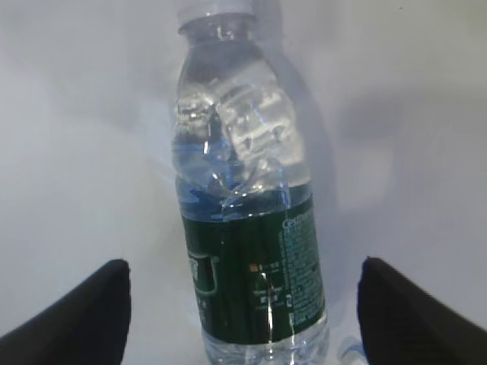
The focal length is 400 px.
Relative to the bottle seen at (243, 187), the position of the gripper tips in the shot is lower.
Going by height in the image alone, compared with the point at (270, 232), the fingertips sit lower.
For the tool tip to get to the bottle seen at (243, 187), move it 0.00 metres to the left, 0.01 metres up and 0.05 metres forward.
